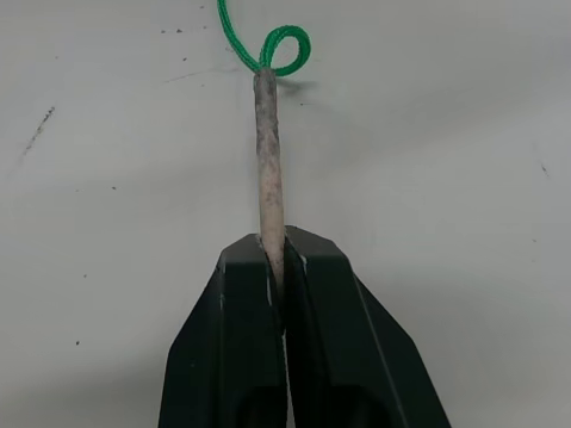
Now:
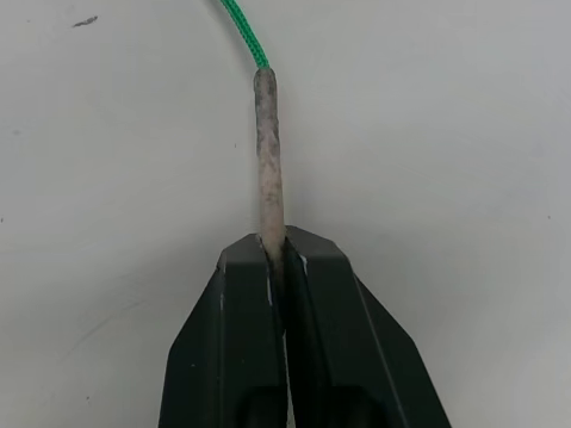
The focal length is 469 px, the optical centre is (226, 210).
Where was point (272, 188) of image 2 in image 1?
moved
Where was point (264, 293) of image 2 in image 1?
on the gripper
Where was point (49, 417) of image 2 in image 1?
out of view
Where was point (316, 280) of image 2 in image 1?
on the gripper
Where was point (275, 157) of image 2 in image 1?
moved
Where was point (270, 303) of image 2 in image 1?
on the gripper
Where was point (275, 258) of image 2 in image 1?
on the gripper
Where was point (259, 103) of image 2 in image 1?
moved
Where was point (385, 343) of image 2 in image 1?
on the gripper
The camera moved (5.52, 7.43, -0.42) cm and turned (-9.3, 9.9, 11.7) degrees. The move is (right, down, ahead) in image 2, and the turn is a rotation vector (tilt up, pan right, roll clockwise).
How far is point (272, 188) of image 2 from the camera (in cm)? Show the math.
Match in image 1: it moved, so can't triangulate
Depth ≈ 9.6 cm
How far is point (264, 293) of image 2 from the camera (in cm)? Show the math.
Match in image 1: it moves with the camera, so can't triangulate
Depth ≈ 7.0 cm
